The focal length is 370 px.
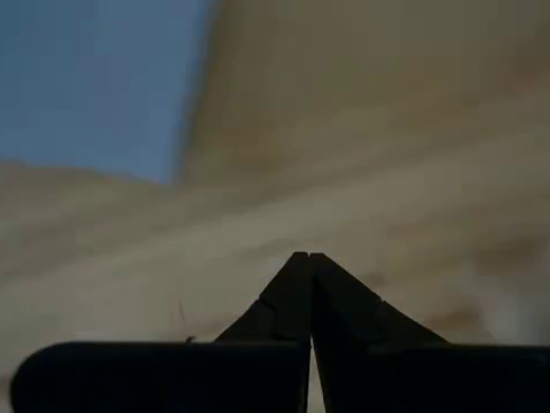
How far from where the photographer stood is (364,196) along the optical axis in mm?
123

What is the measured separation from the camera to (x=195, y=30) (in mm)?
80

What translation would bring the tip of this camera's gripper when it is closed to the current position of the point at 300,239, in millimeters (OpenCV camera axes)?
(-3, -9, 22)

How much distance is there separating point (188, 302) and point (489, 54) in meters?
0.12

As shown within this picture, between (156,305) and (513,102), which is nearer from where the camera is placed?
(513,102)

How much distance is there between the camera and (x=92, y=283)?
0.399ft

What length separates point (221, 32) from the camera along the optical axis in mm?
81

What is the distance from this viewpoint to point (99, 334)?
0.14 metres

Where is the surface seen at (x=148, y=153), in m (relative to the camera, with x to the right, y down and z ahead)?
(-0.032, -0.014, 0.095)

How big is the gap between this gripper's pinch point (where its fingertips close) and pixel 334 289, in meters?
0.03

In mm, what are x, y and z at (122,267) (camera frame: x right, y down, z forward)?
(-50, 20, 120)

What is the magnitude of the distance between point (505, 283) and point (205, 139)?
176 mm

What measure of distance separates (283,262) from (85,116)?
0.08 meters

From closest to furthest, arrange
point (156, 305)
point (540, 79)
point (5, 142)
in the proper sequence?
1. point (5, 142)
2. point (540, 79)
3. point (156, 305)

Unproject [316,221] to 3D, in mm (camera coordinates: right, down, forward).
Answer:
(14, 5, 127)

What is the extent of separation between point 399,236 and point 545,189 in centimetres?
6.2

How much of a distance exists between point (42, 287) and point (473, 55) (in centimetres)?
14.3

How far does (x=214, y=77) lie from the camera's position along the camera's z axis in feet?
0.28

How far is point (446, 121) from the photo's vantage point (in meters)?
0.11

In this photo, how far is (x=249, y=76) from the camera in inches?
3.48

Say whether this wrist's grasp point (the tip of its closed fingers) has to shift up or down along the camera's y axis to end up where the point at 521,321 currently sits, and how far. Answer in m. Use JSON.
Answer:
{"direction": "down", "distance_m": 0.052}

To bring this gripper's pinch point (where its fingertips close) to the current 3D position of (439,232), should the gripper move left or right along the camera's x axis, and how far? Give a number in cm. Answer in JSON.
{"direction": "right", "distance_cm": 5.3}

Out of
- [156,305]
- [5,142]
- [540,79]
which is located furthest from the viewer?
[156,305]

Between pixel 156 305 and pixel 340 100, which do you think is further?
pixel 156 305

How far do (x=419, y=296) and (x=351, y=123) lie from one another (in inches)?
4.34

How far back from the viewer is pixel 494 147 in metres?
0.12

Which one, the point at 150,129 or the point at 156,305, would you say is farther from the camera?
the point at 156,305
